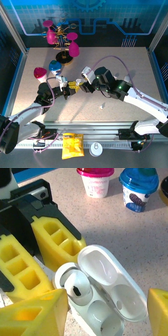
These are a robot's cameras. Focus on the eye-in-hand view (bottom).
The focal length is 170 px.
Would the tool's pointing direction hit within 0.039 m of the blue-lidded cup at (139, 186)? no
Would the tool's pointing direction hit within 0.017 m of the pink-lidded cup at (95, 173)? no
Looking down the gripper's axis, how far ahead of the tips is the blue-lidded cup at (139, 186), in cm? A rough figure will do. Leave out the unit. 34
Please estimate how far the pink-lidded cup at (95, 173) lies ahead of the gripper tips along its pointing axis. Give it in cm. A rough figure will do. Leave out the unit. 39
